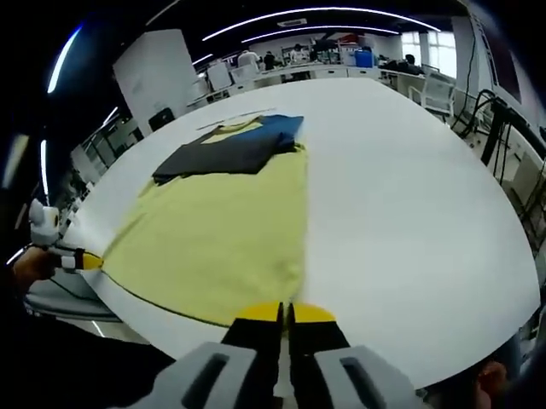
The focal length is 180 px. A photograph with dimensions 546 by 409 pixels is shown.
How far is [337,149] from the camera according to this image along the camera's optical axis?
0.24m

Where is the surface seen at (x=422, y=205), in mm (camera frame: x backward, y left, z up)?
(-143, -144, 13)

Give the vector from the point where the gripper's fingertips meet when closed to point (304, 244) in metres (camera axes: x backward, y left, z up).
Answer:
(-0.022, -0.007, 0.033)

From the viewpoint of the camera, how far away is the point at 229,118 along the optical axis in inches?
19.50

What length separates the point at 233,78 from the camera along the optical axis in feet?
5.85

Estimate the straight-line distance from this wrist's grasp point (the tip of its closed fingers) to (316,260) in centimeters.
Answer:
2.9

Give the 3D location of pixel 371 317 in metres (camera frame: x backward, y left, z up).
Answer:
(-0.099, -0.061, -0.068)

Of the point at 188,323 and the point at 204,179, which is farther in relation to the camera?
the point at 204,179

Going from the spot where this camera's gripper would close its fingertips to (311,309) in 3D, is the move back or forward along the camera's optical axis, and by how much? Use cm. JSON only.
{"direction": "back", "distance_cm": 3.3}

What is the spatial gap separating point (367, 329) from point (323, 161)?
7.74 inches

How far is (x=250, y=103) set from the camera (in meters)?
0.59

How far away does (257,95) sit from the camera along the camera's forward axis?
0.70m

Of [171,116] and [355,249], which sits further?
[171,116]

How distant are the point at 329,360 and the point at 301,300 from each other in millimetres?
70

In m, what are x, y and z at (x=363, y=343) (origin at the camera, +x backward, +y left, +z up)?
(-0.088, -0.054, -0.083)

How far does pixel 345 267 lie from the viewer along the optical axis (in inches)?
5.08

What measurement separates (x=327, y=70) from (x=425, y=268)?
7.756 ft

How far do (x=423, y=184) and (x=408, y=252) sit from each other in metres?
0.10

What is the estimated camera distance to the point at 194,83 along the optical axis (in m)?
1.79

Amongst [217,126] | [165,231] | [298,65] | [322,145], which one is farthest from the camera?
[298,65]

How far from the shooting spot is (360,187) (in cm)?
17.8

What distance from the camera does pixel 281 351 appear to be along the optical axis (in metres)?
0.10

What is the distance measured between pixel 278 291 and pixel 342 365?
0.08 metres

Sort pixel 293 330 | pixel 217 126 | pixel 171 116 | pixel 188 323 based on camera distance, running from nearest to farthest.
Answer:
pixel 293 330 < pixel 188 323 < pixel 217 126 < pixel 171 116

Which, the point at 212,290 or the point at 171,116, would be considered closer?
the point at 212,290

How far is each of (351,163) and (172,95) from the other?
315.5cm

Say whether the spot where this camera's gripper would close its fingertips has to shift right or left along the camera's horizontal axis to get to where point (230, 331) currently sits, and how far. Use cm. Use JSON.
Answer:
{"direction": "left", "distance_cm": 3.6}
